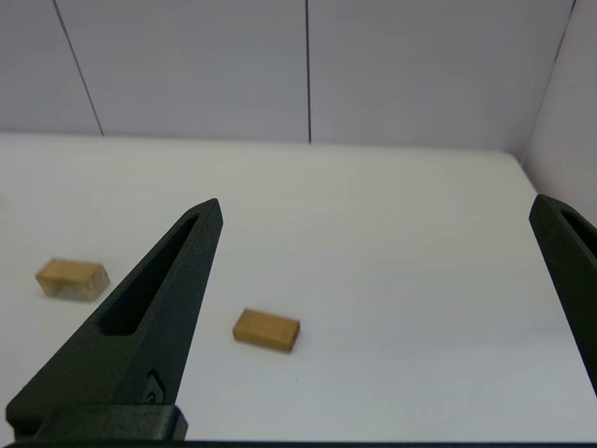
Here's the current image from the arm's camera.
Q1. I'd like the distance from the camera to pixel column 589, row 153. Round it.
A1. Depth: 46 centimetres.

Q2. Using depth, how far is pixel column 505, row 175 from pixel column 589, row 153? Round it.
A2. Just about 13 centimetres.

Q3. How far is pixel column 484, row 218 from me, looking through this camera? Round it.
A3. I'd say 50 centimetres.

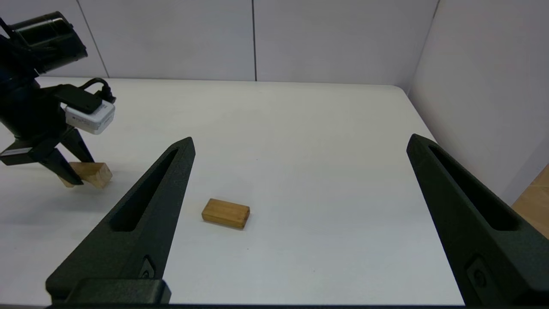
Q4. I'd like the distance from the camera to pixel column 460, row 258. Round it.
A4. Depth: 8 centimetres.

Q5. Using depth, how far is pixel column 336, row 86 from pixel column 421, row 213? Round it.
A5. Just about 37 centimetres.

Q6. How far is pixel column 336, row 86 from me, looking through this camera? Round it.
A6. I'd say 64 centimetres.

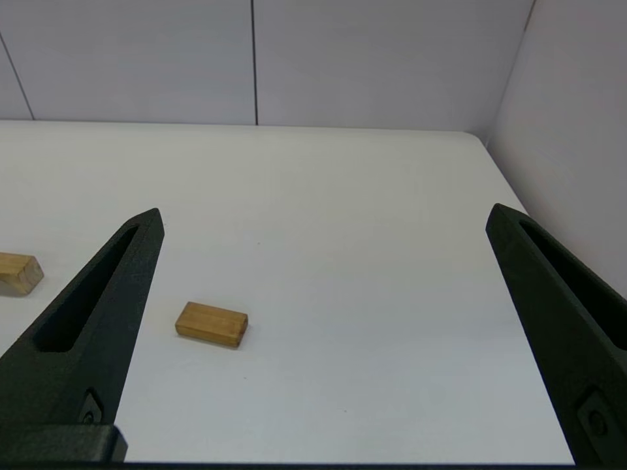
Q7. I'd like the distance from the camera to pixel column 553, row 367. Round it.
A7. Depth: 9 centimetres.

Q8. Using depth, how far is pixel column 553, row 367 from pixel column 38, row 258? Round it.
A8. Just about 46 centimetres.

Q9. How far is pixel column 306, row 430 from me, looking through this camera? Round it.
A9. I'd say 29 centimetres.

